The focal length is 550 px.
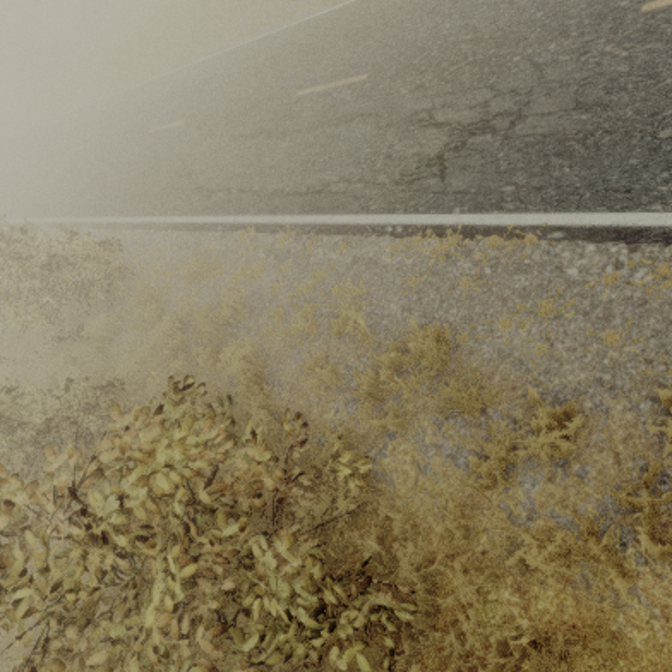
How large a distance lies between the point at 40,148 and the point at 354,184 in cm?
2382

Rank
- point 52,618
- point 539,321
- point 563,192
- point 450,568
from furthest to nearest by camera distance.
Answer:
point 563,192 → point 539,321 → point 450,568 → point 52,618

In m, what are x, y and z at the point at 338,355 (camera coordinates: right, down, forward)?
(0.02, 0.24, 8.06)

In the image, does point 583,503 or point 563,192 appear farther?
point 563,192

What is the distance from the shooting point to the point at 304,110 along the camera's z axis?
1190 cm

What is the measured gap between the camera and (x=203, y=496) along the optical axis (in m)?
4.83

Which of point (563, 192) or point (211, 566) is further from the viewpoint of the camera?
point (563, 192)

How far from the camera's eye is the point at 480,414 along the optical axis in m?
6.38

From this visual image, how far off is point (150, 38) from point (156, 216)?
55.1ft

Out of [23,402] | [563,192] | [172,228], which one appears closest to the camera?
[563,192]

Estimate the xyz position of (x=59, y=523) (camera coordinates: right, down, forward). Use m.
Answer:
(-2.21, 1.46, 4.46)

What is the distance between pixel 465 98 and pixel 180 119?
35.1 ft

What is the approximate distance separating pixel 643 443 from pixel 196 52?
67.8 ft

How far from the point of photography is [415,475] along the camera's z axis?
654cm

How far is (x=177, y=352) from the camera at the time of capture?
34.3 feet

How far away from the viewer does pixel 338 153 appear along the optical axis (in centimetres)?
1028

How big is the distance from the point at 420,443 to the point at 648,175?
4.08 metres

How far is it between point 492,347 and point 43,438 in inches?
298

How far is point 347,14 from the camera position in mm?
13401

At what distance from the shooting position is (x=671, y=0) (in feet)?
23.9

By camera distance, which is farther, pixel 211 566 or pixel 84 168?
pixel 84 168

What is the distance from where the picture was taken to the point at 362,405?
7.14m

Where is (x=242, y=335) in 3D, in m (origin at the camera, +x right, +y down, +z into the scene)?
(-1.66, -0.07, 9.62)
